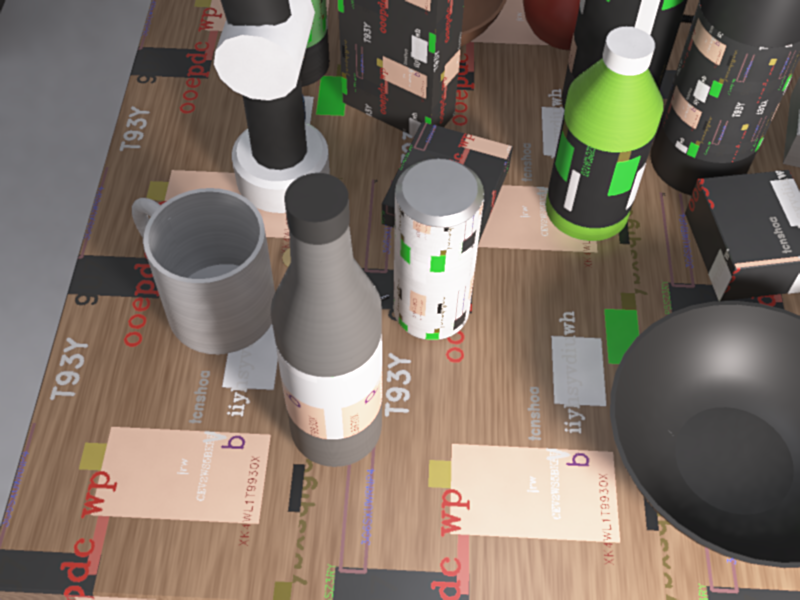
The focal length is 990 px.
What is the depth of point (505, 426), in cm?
65.3
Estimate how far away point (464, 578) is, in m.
0.596
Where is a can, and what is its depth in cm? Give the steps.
Location: (435, 246)
Endpoints: (394, 248), (476, 250)
Span in pixels = sqrt((476 - 394)^2 + (250 - 248)^2) = 82 px
Real span: about 5.1 cm
Distance = focal length * real span / span in pixels = 990 * 5.1 / 82 = 61.6 cm
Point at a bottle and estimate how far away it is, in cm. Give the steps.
Location: (327, 329)
Endpoints: (271, 319), (380, 319)
Span in pixels = 380 - 271 = 109 px
Real span: about 5.8 cm
Distance = focal length * real span / span in pixels = 990 * 5.8 / 109 = 52.7 cm
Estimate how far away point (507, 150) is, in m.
0.756
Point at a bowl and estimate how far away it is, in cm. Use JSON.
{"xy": [717, 427], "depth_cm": 65.0}
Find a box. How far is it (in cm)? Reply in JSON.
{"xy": [748, 233], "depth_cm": 69.5}
